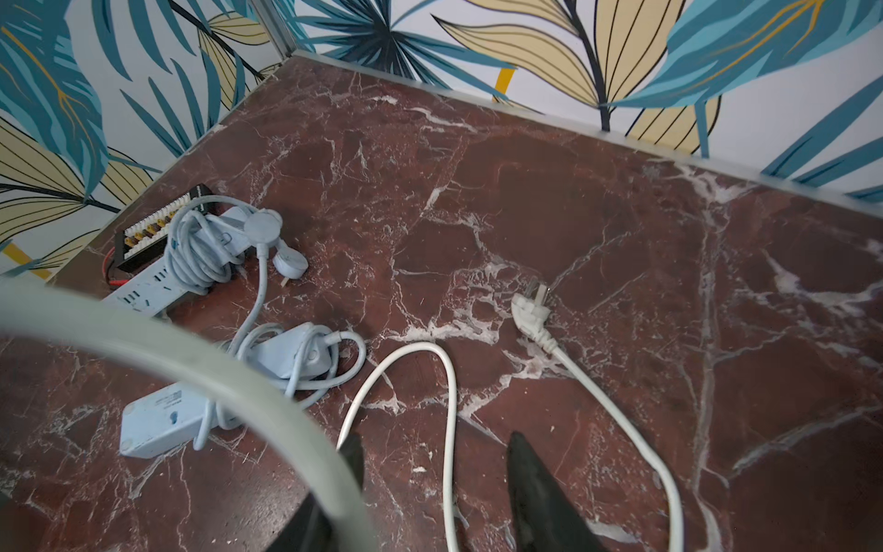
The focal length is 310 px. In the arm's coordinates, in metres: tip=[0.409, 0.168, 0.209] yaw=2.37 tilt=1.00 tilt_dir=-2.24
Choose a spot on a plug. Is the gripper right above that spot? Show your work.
Plug: pixel (529, 311)
Spot straight below the gripper: (471, 459)
Offset right in the image ≈ 0.059 m
Offset up in the image ≈ 0.107 m
Image right, in the arm's axes = (cos(yaw), sin(yaw)) = (cos(2.37), sin(2.37)) = (-0.717, 0.697)
Image up, in the arm's axes = (-sin(yaw), cos(yaw)) = (-0.697, -0.717)
Move = offset right * image right + offset up * image up = 0.059 * (-0.717, 0.697) + 0.107 * (-0.697, -0.717) = (-0.117, -0.036) m
Goal = tip + move = (0.409, 0.168) + (-0.117, -0.036) = (0.292, 0.132) m
Length of the move = sqrt((-0.117)^2 + (-0.036)^2) = 0.122 m
Lined up (within 0.02 m)? 0.122 >= 0.02, so no
